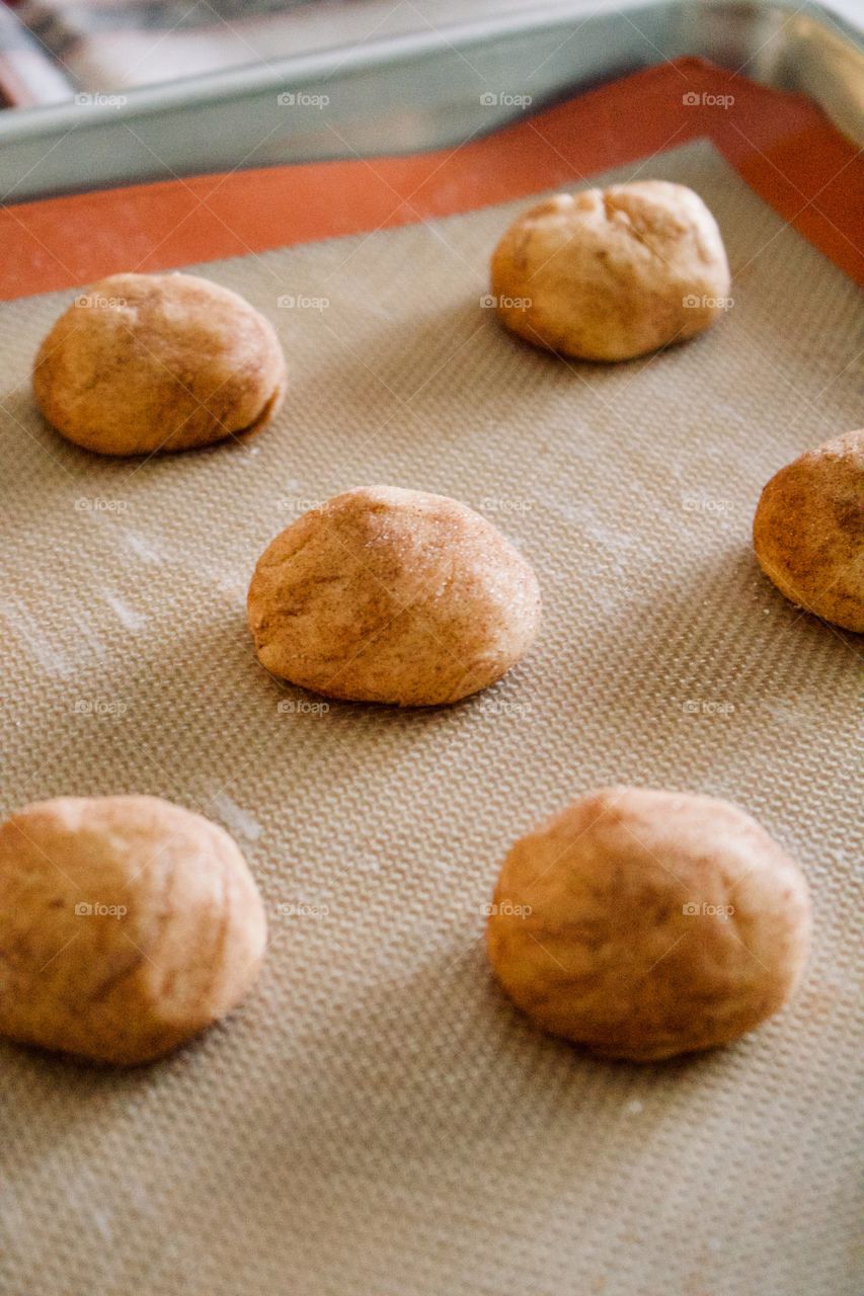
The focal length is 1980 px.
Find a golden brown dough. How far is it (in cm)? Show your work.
Pixel: (649, 924)
Opposite edges: (488, 926), (809, 921)
Span in pixels = √((809 - 488)² + (926 - 921)²) = 321 px
Real span ≈ 5.4 cm
Depth = focal length × real span / span in pixels = 1980 × 5.4 / 321 = 33.3 cm
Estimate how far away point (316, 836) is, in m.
0.369
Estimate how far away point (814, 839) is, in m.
0.369
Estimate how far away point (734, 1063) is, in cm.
33.8
